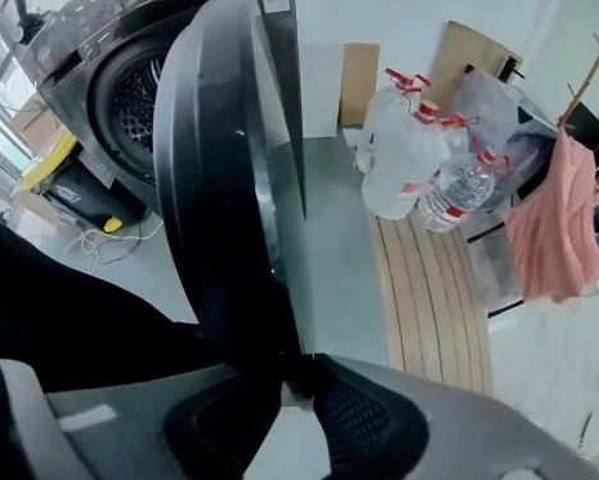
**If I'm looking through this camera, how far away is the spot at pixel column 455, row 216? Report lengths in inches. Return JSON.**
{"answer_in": 30.9}

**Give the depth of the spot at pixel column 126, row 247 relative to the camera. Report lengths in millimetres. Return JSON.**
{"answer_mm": 785}

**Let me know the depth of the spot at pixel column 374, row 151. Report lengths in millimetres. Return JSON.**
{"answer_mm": 725}

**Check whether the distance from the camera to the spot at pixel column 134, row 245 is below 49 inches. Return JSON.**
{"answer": true}

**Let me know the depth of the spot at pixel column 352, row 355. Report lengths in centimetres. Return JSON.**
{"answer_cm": 57.3}

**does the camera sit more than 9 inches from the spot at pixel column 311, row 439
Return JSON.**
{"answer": true}

